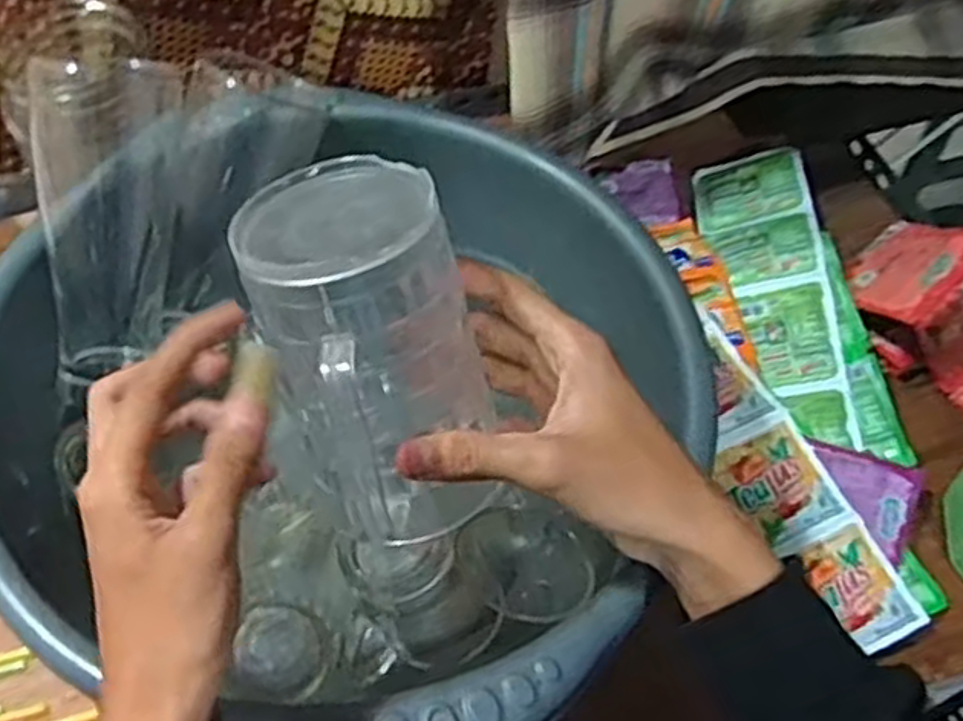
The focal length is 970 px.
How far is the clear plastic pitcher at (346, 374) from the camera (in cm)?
38.2
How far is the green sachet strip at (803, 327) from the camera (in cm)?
63.2
